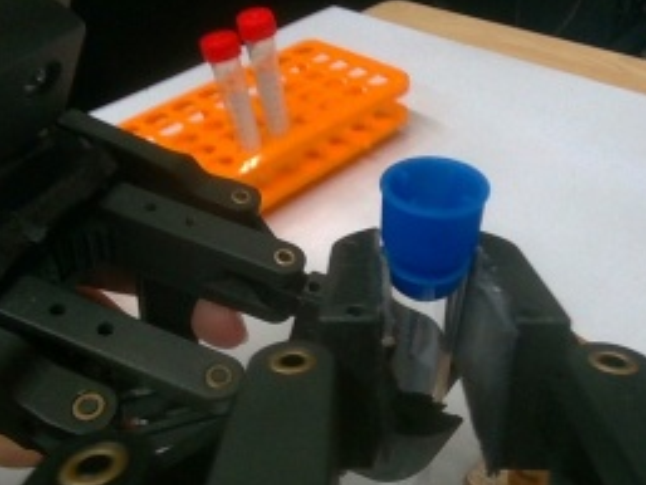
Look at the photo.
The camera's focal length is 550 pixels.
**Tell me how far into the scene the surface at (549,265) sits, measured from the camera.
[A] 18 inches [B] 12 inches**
[B] 12 inches

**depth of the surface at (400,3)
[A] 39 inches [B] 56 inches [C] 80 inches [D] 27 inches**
[D] 27 inches

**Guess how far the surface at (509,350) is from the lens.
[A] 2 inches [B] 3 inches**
[B] 3 inches

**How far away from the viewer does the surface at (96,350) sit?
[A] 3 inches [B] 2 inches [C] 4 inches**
[C] 4 inches

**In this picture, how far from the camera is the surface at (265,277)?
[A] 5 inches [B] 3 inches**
[A] 5 inches

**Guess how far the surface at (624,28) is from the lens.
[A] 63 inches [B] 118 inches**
[A] 63 inches

